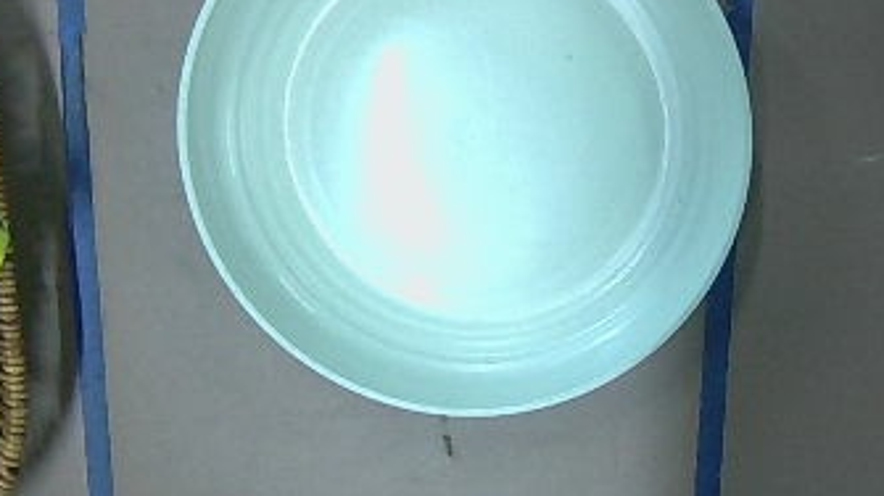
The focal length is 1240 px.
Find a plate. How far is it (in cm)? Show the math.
Pixel: (468, 114)
Edges: (197, 220), (733, 41)
Apparent size = √((733 - 197)² + (220 - 41)²) = 565 px
Physical size ≈ 19.7 cm
Distance from the camera = focal length · physical size / apparent size = 1240 · 19.7 / 565 = 43.2 cm
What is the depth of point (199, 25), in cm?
41.6
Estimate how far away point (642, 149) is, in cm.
44.6
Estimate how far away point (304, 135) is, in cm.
44.6
